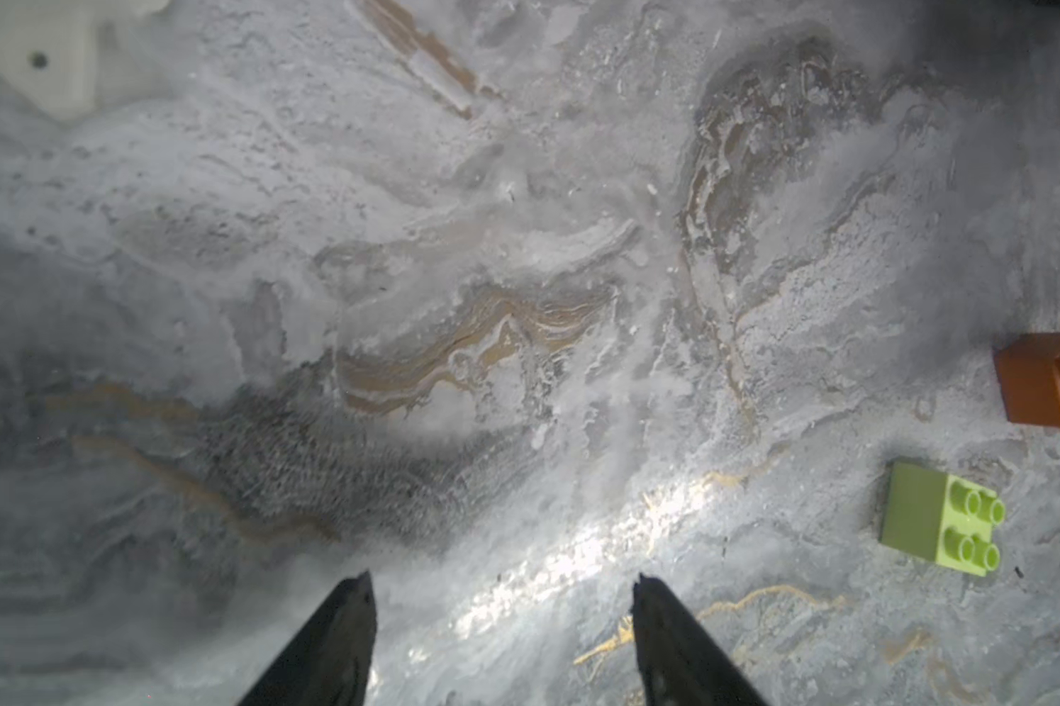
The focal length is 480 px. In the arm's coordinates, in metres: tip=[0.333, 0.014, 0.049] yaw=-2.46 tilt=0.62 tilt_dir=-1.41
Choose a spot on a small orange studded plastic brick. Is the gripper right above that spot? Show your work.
Small orange studded plastic brick: pixel (1055, 392)
Spot straight below the gripper: (456, 539)
Offset right in the image: about 0.258 m
Offset up in the image: about 0.034 m
Image right, in the arm's axes = (cos(yaw), sin(yaw)) = (cos(-2.46), sin(-2.46)) = (-0.777, -0.630)
Image up, in the arm's axes = (-sin(yaw), cos(yaw)) = (0.630, -0.777)
Move = offset right * image right + offset up * image up = 0.258 * (-0.777, -0.630) + 0.034 * (0.630, -0.777) = (-0.179, -0.189) m
Goal = tip + move = (0.333, 0.014) + (-0.179, -0.189) = (0.154, -0.175) m
Distance to move = sqrt((-0.179)^2 + (-0.189)^2) = 0.260 m
Lined up (within 0.02 m)? 0.260 >= 0.02, so no
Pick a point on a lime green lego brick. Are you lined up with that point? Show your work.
Lime green lego brick: pixel (941, 516)
Spot straight below the gripper: (456, 539)
Offset right in the image: about 0.180 m
Offset up in the image: about -0.007 m, after correcting for the viewing angle (in raw pixels, the point is above the landing spot)
Image right, in the arm's axes = (cos(yaw), sin(yaw)) = (cos(-2.46), sin(-2.46)) = (-0.777, -0.630)
Image up, in the arm's axes = (-sin(yaw), cos(yaw)) = (0.630, -0.777)
Move = offset right * image right + offset up * image up = 0.180 * (-0.777, -0.630) + (-0.007) * (0.630, -0.777) = (-0.144, -0.108) m
Goal = tip + move = (0.333, 0.014) + (-0.144, -0.108) = (0.189, -0.094) m
Distance to move = sqrt((-0.144)^2 + (-0.108)^2) = 0.180 m
Lined up (within 0.02 m)? 0.180 >= 0.02, so no
